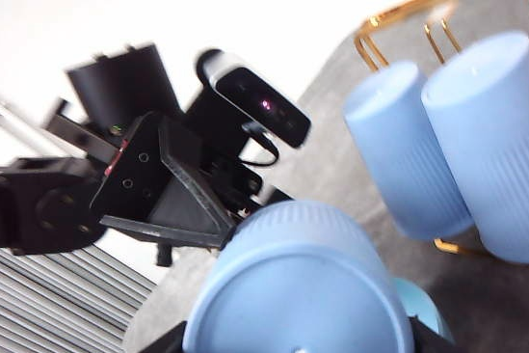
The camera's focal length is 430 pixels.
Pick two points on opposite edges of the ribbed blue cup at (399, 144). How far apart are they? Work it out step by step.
Actual size ≈ 12.2 cm
Endpoints: (376, 73), (431, 238)
Apparent size = √((431 - 376)² + (238 - 73)²) = 174 px
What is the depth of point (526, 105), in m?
0.203
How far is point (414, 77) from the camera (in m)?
0.263
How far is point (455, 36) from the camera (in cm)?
57.0
